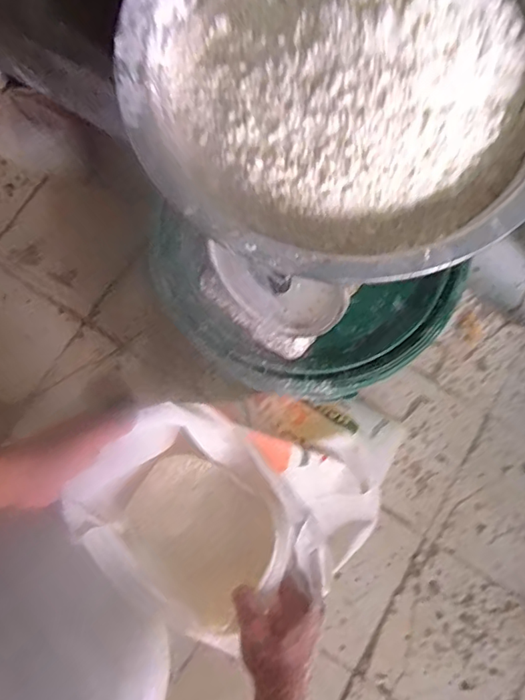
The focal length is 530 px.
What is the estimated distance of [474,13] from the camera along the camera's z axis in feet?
1.075

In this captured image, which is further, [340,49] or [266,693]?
[266,693]

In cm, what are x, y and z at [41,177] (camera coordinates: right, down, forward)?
(-54.6, -43.4, 131.1)

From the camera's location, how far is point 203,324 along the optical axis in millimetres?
712

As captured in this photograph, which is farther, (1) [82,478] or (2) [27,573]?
(2) [27,573]

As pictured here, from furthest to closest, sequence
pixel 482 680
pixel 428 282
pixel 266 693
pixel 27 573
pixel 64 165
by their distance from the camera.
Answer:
pixel 64 165
pixel 482 680
pixel 428 282
pixel 27 573
pixel 266 693

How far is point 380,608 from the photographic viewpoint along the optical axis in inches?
45.64

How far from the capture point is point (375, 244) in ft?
1.252

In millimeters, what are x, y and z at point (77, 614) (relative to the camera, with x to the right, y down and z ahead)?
(-198, 282, 621)

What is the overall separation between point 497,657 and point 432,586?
0.189 metres

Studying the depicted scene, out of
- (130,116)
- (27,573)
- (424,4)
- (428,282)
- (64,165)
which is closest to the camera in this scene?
(424,4)

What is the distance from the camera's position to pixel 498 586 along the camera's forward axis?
1.146m

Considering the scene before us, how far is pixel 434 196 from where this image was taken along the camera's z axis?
36.9cm

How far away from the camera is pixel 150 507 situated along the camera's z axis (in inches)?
26.13

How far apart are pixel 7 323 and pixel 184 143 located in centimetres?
103.6

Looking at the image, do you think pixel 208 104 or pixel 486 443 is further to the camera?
pixel 486 443

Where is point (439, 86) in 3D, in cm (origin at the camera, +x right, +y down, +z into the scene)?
(11.7, -17.5, 32.8)

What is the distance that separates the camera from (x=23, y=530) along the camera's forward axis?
2.153 feet

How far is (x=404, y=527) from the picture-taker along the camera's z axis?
3.849ft

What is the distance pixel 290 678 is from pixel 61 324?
0.976 m

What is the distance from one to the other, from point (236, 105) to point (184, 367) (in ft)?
2.939

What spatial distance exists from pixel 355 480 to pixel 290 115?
62.8 centimetres

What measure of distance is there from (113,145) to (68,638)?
3.420 ft
